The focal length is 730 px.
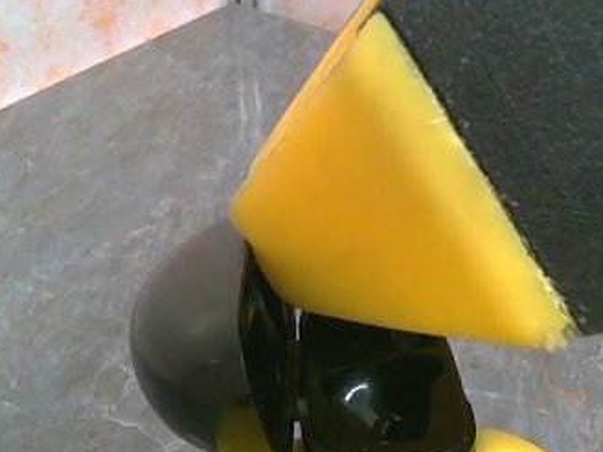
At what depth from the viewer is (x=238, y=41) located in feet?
2.56

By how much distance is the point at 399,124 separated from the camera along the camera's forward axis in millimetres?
61

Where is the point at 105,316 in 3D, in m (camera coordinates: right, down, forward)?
(-0.120, 0.056, 0.463)

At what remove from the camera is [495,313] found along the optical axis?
2.57 inches

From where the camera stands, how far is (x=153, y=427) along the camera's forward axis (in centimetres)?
39.8

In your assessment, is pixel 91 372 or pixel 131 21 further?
pixel 131 21

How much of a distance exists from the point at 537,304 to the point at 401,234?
0.046 feet

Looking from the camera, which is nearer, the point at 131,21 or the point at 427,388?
the point at 427,388

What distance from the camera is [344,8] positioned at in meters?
0.84

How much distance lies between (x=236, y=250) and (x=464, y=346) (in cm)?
38.0

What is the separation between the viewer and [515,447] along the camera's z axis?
8.0cm

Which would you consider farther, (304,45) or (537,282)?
(304,45)

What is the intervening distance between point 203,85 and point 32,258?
0.27 metres

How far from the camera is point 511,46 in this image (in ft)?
0.19

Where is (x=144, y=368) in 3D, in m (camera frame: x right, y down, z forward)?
(-0.017, 0.015, 0.081)

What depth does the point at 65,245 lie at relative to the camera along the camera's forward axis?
1.694 feet
